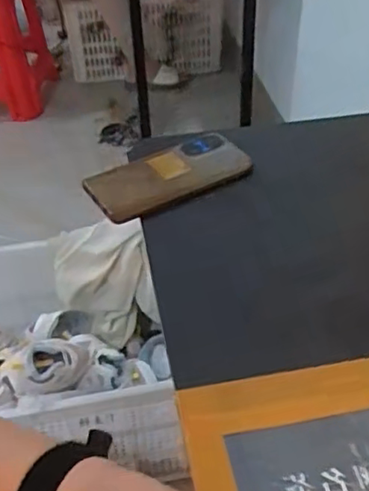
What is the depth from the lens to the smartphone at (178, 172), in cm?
60.4
